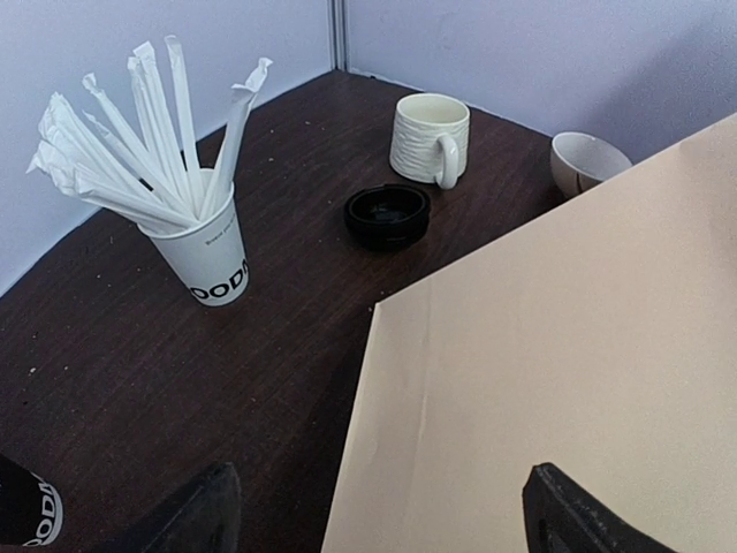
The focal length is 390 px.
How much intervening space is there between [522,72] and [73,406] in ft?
2.615

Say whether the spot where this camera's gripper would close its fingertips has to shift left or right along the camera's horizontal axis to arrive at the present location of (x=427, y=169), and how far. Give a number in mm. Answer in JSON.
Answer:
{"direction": "right", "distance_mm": 58}

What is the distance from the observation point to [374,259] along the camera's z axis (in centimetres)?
39.5

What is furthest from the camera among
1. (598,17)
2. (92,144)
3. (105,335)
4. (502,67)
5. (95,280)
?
(502,67)

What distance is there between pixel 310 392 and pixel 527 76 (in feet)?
2.037

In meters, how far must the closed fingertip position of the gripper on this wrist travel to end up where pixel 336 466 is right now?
0.196

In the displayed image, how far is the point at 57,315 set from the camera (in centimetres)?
34.6

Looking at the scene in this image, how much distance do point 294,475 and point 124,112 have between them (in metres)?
0.543

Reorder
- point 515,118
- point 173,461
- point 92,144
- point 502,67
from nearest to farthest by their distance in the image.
1. point 92,144
2. point 173,461
3. point 502,67
4. point 515,118

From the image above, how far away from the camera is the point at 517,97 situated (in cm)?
61.8

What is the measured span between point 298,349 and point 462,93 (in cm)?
60.3

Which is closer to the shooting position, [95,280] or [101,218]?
[95,280]

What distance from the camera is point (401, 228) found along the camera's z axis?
1.214ft

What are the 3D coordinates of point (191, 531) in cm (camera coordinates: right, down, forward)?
(-4.2, 5.4, 6.8)

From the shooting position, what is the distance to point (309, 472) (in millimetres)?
265

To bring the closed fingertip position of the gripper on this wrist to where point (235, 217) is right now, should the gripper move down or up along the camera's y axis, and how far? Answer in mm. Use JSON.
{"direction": "up", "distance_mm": 114}

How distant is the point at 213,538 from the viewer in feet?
0.258

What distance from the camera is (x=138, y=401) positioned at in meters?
0.293

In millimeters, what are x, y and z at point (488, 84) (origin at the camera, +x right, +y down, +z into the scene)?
(205, -379, 635)

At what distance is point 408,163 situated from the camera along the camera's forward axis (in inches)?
18.03

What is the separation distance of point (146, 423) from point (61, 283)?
25.1 cm

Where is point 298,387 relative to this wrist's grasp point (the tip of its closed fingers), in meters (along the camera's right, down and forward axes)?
(-0.067, 0.029, 0.215)

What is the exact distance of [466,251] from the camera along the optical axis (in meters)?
0.402

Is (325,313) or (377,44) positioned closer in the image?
(325,313)

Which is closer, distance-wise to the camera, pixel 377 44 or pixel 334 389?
pixel 334 389

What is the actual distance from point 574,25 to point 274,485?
0.722 meters

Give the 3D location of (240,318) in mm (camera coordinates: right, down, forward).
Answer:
(-131, 29, 349)
